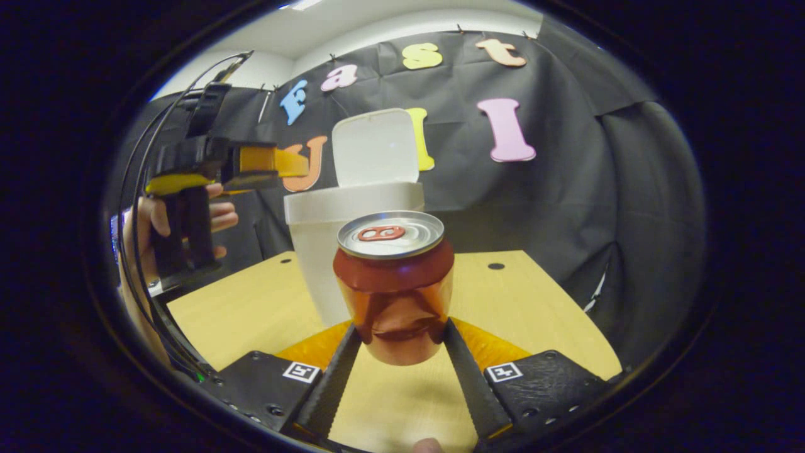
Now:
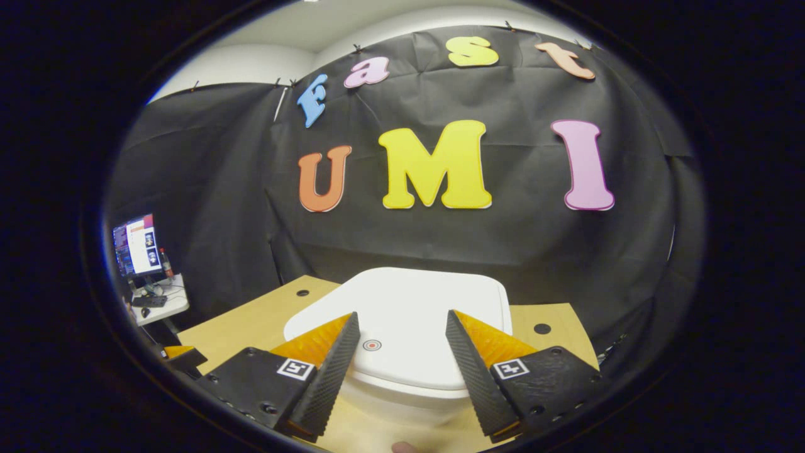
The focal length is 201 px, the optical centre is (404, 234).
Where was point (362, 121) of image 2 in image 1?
[335, 116]
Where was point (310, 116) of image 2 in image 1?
[292, 115]
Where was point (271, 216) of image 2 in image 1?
[256, 202]
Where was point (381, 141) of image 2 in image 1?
hidden
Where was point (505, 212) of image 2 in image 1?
[445, 170]
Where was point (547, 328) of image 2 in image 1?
[501, 266]
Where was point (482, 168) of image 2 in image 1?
[425, 141]
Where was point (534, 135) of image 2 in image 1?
[466, 113]
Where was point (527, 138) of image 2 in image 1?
[460, 116]
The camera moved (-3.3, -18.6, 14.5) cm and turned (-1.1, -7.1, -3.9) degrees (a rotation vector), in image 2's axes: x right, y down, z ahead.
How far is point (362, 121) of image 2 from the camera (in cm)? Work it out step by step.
Match in image 1: (335, 116)
Lens distortion: too large to triangulate
Depth by eye ≈ 63.4 cm
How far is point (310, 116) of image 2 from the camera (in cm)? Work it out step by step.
Match in image 1: (292, 115)
Lens distortion: too large to triangulate
Depth by eye ≈ 73.9 cm
